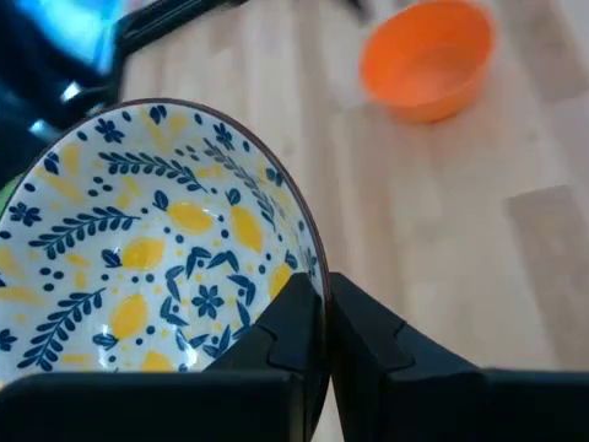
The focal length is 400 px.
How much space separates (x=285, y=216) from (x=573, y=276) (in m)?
0.269

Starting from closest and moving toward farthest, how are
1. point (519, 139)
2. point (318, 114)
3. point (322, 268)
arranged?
point (322, 268) < point (519, 139) < point (318, 114)

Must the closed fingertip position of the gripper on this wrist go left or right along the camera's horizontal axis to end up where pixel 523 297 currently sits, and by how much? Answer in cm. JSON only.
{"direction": "right", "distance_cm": 16.2}

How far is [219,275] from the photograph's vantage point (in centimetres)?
14.3

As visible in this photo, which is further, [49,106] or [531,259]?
[49,106]

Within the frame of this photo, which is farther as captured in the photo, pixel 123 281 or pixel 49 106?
pixel 49 106

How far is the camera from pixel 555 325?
281 mm

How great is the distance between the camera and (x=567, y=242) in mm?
298

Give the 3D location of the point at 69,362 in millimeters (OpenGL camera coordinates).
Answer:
(-81, -51, -138)

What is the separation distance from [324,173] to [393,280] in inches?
5.35

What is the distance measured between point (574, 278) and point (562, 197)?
6.4 cm

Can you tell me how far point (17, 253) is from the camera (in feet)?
0.451

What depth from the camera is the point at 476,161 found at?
1.155ft

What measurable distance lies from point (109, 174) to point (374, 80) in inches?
12.65

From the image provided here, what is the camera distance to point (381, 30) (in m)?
0.391

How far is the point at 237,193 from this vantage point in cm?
13.5

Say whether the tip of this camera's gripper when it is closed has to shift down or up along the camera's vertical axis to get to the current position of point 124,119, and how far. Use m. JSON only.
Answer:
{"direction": "up", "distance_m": 0.054}

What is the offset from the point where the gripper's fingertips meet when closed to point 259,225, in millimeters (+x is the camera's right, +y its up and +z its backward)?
(-19, 19, -25)

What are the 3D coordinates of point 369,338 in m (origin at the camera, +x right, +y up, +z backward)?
(0.013, -0.020, -0.069)

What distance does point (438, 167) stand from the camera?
0.366 m

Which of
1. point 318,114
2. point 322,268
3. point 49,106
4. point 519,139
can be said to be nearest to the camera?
point 322,268

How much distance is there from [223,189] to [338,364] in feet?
0.246

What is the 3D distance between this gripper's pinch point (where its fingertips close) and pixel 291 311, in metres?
0.030

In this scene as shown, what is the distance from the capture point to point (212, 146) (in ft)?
0.412

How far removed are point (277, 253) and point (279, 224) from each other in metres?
0.011

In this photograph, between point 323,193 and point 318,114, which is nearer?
point 323,193

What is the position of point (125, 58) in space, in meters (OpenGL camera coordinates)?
(-0.304, 0.292, -0.703)
